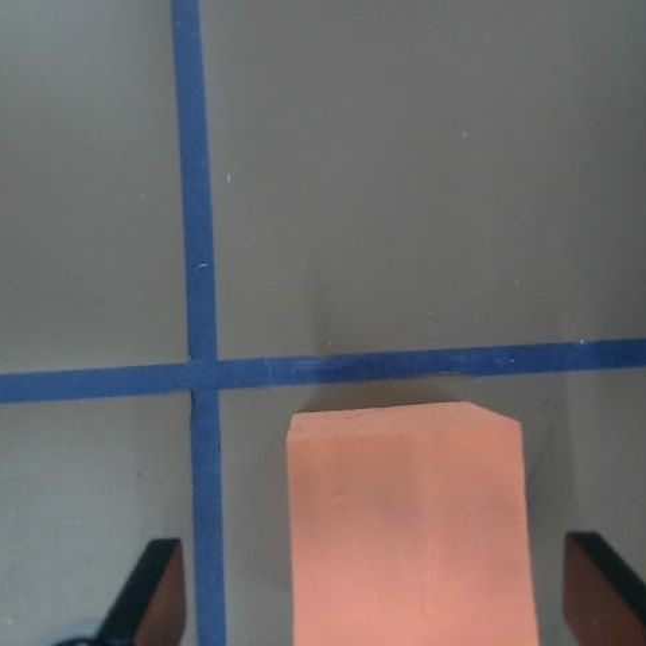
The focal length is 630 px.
Determine the left-right offset of the orange block from the fingertips. Answer in a sentence.
Answer: For the fingers to line up with the orange block, the hand should shift 1.0 cm to the right.
